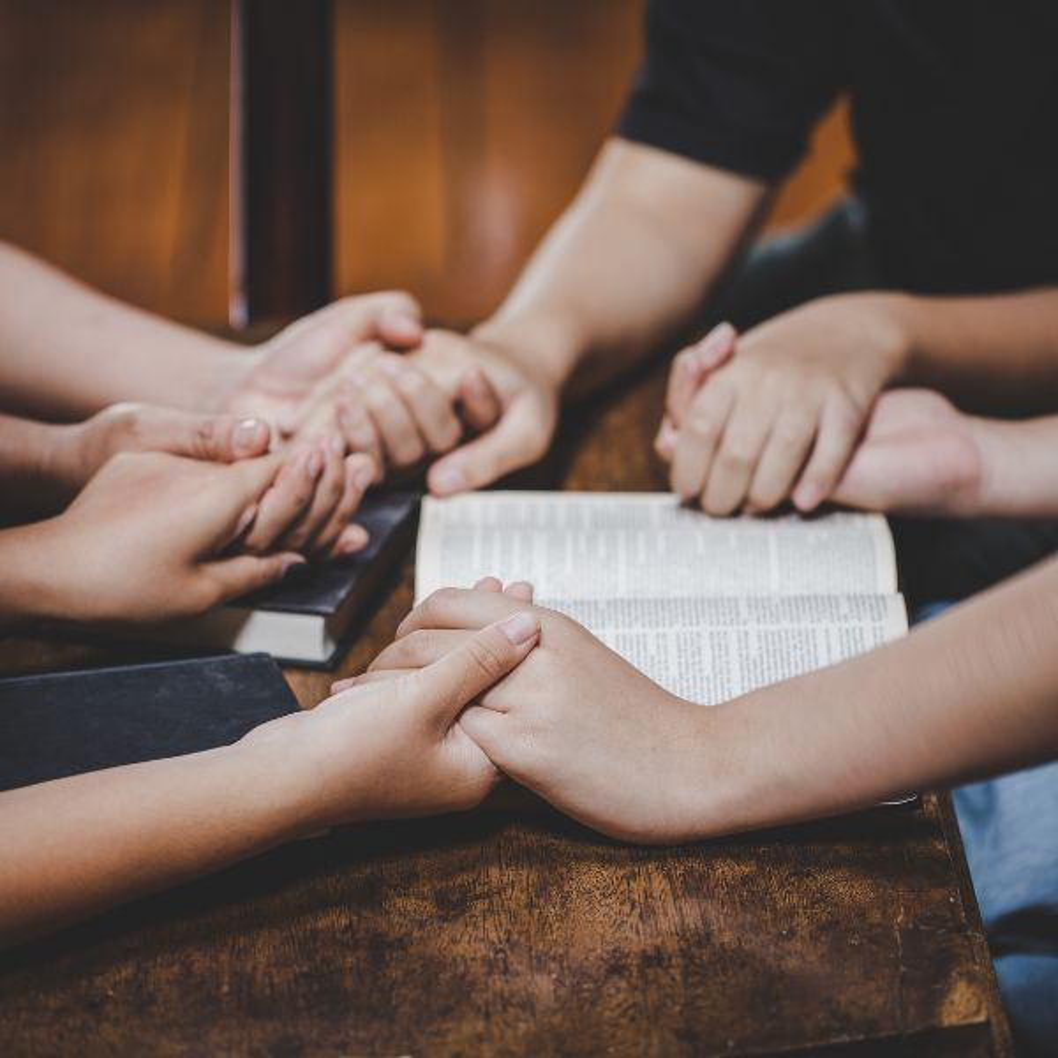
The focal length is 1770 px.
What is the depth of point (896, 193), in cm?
125.9
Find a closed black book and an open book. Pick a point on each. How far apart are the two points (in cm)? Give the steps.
Closed black book: at (307, 598), depth ~ 83.6 cm
Open book: at (678, 581), depth ~ 85.2 cm
Offset in the image plane ~ 17.6 cm
Depth offset = 85.2 - 83.6 = 1.6 cm
Distance = sqrt(offset in the image plane**2 + depth offset**2) = sqrt(17.6**2 + 1.6**2) = 17.7 cm
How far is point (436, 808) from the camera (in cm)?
73.7
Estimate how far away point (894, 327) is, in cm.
100.2
